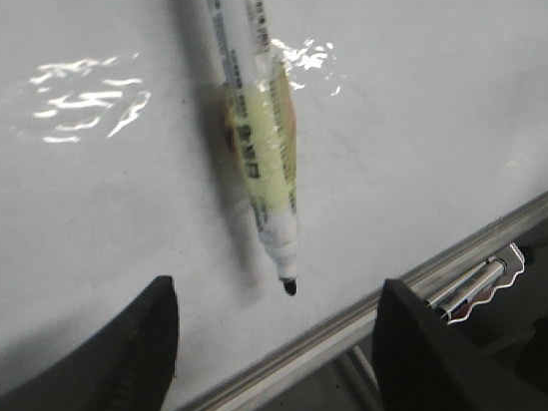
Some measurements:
(1) Is it the case that the marker @ 262,133 is closer to the camera than the spot at pixel 503,23?
Solution: Yep.
(2) How far is the spot at pixel 206,171 from where the picture was taken (millimetres)?
Solution: ~178 mm.
(3) Tell me if the spot at pixel 293,156 is nearer to the camera than 100 mm.
Solution: Nope.
(4) Which would the camera see as farther away: the spot at pixel 345,51 or the spot at pixel 115,203?
Solution: The spot at pixel 345,51.
(5) Please determine whether the spot at pixel 379,325 is closer to the camera than the spot at pixel 380,203.
Solution: Yep.
